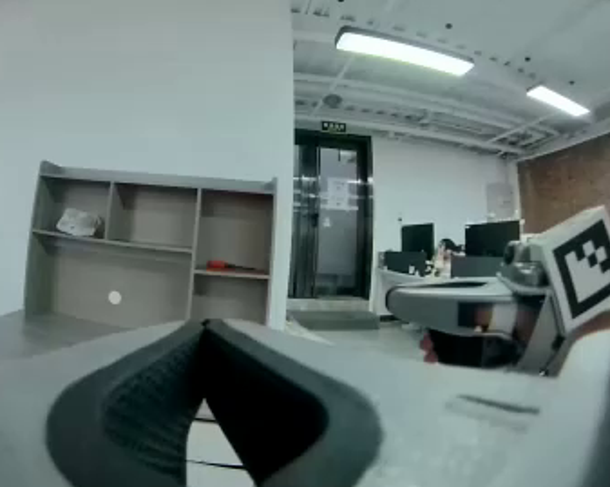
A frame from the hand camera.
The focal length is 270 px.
- estimated 3D distance, the spot at pixel [312, 198] to the spot at pixel [62, 109]: 234.8 cm
- measured depth of the spot at pixel [62, 109]: 61.1 cm
- the spot at pixel [312, 198] depth estimate: 278.2 cm
- far object the spot at pixel [254, 315] vs the spot at pixel [317, 270]: The spot at pixel [317, 270]
- lens-to-spot at pixel [270, 89] distance: 85.0 cm
- distance camera to the spot at pixel [60, 187]: 63.6 cm
